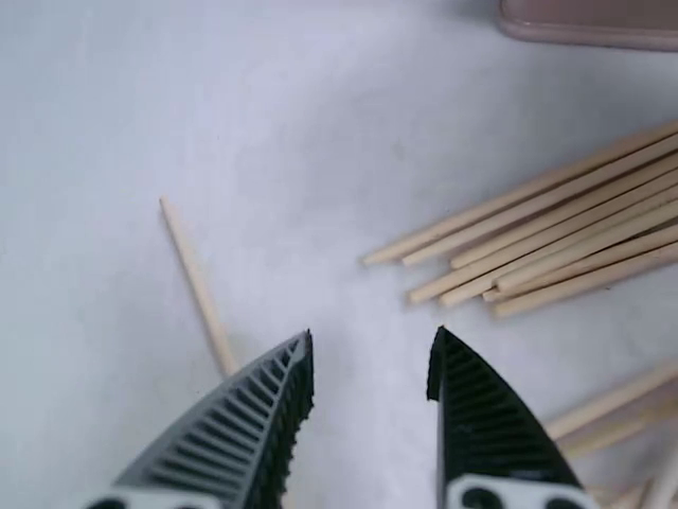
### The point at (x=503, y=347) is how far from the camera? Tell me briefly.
6.8 inches or so.

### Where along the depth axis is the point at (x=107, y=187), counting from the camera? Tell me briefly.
Maybe 9.8 inches.

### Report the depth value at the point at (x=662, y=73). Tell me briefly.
7.7 inches, roughly.

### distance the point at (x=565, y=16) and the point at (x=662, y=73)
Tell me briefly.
Somewhere around 1.8 inches.

